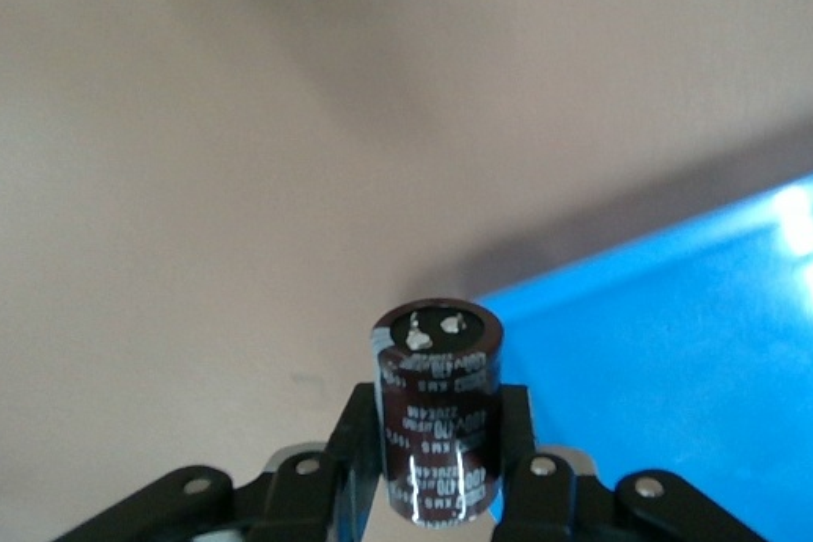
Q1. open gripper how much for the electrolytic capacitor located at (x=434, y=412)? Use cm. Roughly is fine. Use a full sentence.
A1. The true width of the electrolytic capacitor located at (x=434, y=412) is 3 centimetres.

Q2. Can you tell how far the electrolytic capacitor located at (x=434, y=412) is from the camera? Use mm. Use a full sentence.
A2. The distance from the camera to the electrolytic capacitor located at (x=434, y=412) is 133 millimetres.

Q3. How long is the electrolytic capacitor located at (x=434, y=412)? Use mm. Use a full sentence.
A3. A ruler laid along the electrolytic capacitor located at (x=434, y=412) would read about 54 millimetres.

